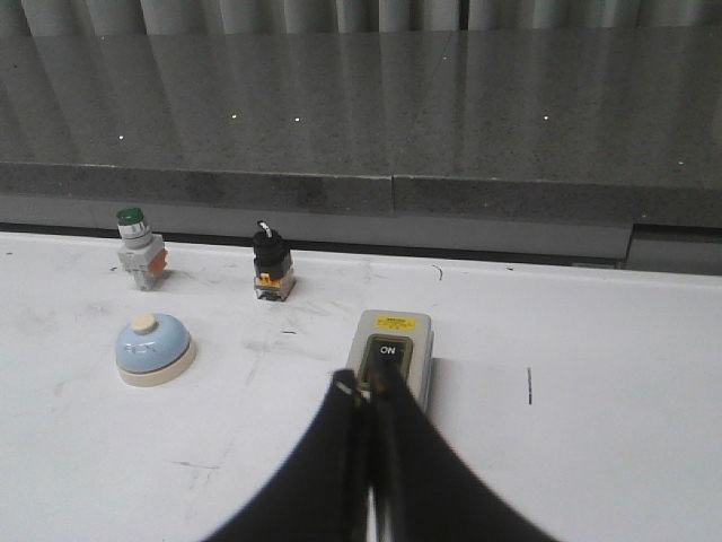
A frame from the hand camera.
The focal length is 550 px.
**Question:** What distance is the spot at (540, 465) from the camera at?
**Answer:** 36.9 centimetres.

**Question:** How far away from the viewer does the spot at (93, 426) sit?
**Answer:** 41.9 centimetres.

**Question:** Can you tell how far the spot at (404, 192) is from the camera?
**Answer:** 53.4 centimetres.

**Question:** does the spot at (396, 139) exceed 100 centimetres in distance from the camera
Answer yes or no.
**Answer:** No.

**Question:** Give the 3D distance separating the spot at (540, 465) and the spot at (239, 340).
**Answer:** 26.3 centimetres.

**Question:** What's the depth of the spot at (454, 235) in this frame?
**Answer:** 56.7 centimetres.

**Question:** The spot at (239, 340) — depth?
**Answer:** 49.0 centimetres.

